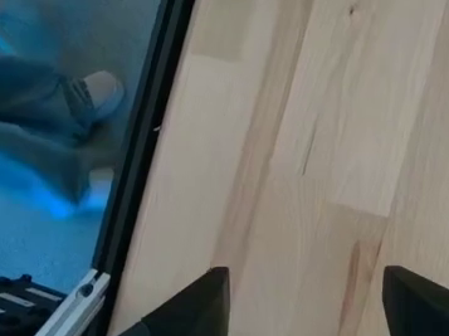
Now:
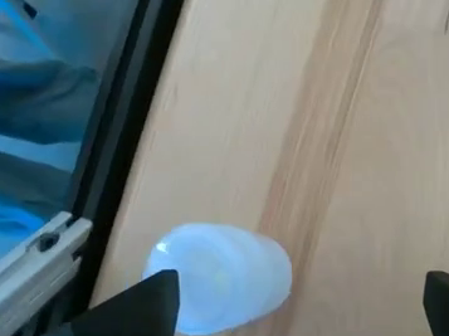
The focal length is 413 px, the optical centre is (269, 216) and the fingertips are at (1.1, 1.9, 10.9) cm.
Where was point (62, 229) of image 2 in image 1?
[93, 281]
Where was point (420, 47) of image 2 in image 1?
[290, 182]
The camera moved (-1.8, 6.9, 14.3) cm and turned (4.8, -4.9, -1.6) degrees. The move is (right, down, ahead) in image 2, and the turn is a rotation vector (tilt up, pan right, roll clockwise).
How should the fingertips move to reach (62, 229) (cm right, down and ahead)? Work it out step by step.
Same point in image 1: (93, 281)
Lens distortion: small
Corrected for the turn = (93, 281) rotated by (-4.8, 4.9, 1.6) degrees = (129, 310)
Parallax in y = 310 - 229 = 81 px
Pixels from centre = 310 - 216 = 94 px
Depth = (focal length * move down - pixels from centre * move ahead) / parallax = (413 * 6.9 - 94 * 14.3) / 81 = (2849.7 - 1344.2) / 81 = 1505.5 / 81 = 18.6 cm
Right of the camera = (x - centre x) * depth / focal length = (62 - 269) * 18.6 / 413 = -9.3 cm
Down from the camera = (y - centre y) * depth / focal length = (229 - 216) * 18.6 / 413 = 0.6 cm
Offset = (right, down, depth) - fingertips = (-9.3, 0.6, 18.6) - (1.1, 1.9, 10.9) = (-10.4, -1.3, 7.7) cm
Between the fingers? no
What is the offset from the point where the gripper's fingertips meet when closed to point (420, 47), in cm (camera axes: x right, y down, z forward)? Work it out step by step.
Same point in image 1: (290, 182)
Lens distortion: small
Corrected for the turn = (290, 182) rotated by (-4.8, 4.9, 1.6) degrees = (326, 218)
Parallax in y = 218 - 47 = 171 px
Pixels from centre = 218 - 216 = 2 px
Depth = (focal length * move down - pixels from centre * move ahead) / parallax = (413 * 6.9 - 2 * 14.3) / 171 = (2849.7 - 28.6) / 171 = 2821.1 / 171 = 16.5 cm
Right of the camera = (x - centre x) * depth / focal length = (420 - 269) * 16.5 / 413 = 6.0 cm
Down from the camera = (y - centre y) * depth / focal length = (47 - 216) * 16.5 / 413 = -6.8 cm
Offset = (right, down, depth) - fingertips = (6.0, -6.8, 16.5) - (1.1, 1.9, 10.9) = (4.9, -8.7, 5.6) cm
Between the fingers? no
